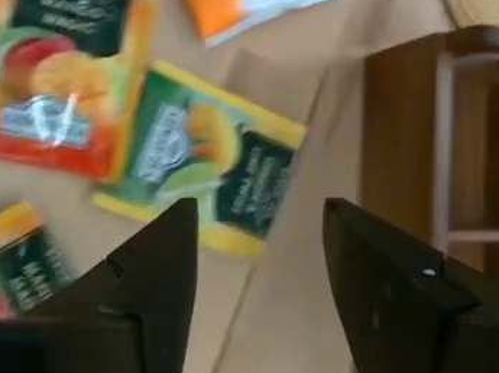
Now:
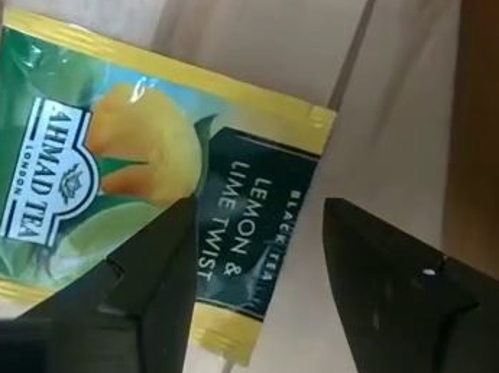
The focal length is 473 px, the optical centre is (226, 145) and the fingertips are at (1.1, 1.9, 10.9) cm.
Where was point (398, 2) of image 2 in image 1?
[335, 82]
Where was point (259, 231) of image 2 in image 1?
[266, 188]
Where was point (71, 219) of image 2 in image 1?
[172, 168]
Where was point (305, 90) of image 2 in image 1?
[290, 115]
